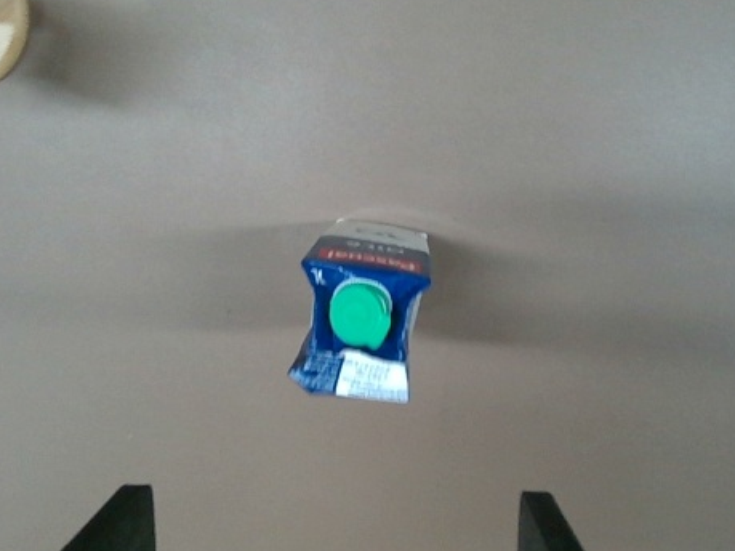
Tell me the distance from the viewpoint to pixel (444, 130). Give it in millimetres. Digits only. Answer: 499
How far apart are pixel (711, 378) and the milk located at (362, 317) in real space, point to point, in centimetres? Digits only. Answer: 37.0
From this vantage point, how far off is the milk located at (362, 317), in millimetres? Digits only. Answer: 319
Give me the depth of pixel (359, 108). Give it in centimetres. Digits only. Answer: 50.0
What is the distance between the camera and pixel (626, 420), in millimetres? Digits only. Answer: 537
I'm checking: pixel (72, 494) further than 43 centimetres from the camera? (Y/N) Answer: Y
